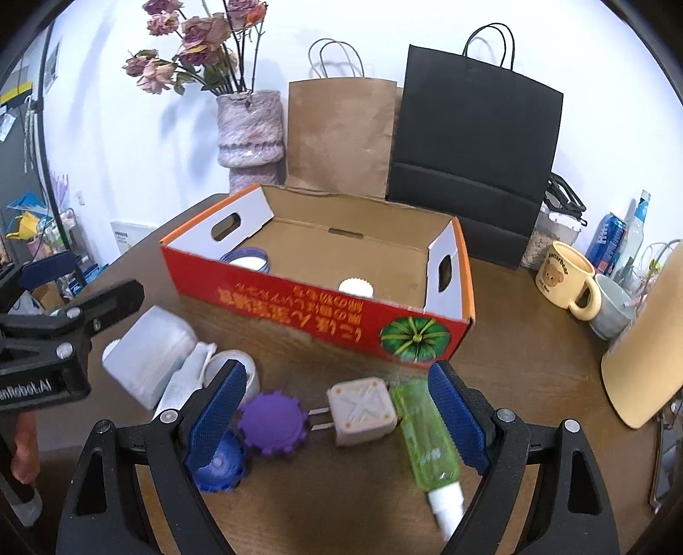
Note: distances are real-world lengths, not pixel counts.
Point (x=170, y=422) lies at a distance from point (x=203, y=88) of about 517 mm.
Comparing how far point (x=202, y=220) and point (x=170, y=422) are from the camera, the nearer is point (x=170, y=422).
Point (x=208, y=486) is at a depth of 119 mm.
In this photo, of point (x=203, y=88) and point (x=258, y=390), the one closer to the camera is point (x=258, y=390).
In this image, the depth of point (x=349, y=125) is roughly 378 mm.
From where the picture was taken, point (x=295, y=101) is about 391 mm away.
